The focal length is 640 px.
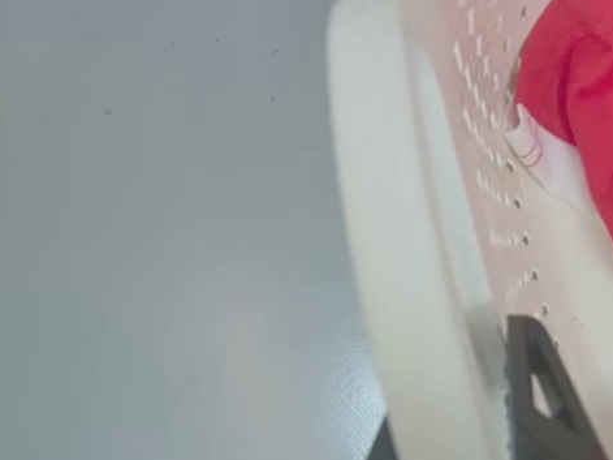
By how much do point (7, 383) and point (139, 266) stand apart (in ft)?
0.36

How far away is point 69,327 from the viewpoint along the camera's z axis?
457 mm

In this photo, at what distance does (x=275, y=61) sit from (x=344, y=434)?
24.3 cm

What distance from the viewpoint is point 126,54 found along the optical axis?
450 mm

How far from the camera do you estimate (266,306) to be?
434mm

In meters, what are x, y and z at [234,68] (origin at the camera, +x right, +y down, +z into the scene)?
(-0.043, -0.103, 0.437)

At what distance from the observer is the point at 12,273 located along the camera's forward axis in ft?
1.52

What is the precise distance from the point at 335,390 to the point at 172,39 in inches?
9.68

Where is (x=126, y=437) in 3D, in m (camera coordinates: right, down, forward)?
(-0.110, 0.132, 0.447)

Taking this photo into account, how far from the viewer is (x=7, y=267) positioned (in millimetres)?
465

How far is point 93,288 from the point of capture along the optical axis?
0.46m

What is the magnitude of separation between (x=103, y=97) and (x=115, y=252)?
0.10 m

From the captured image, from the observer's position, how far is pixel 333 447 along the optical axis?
1.371ft

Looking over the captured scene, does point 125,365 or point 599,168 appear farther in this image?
point 125,365

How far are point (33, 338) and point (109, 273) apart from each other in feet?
0.21

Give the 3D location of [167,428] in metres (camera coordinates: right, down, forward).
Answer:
(-0.085, 0.126, 0.442)

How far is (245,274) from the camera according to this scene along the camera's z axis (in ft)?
1.44

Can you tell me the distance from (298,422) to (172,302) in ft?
0.36

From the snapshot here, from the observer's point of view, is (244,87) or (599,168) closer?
(599,168)

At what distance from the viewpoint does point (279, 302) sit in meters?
0.43
